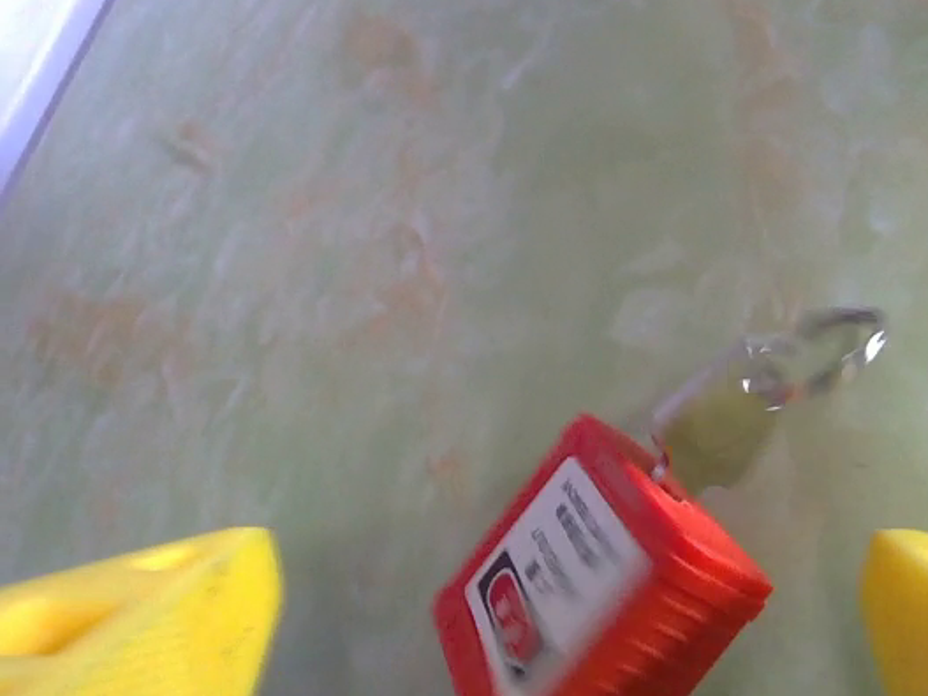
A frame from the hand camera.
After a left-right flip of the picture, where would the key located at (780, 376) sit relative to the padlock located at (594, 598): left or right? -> Left.
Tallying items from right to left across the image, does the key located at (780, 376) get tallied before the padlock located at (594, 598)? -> Yes.
